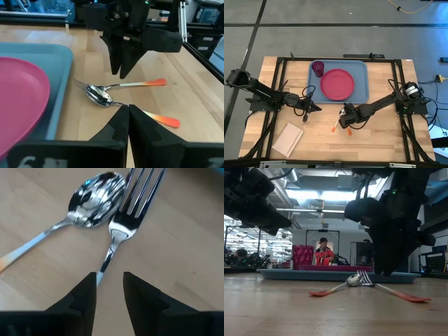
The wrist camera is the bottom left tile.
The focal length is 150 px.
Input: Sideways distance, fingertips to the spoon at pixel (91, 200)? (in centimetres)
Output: Estimate: 1.5 cm to the left.
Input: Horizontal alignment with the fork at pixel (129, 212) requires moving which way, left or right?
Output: Right, no doubt.
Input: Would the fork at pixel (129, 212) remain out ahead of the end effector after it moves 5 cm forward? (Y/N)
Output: N.
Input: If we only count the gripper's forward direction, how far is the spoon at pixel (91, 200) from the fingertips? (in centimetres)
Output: Something like 2.1 cm.
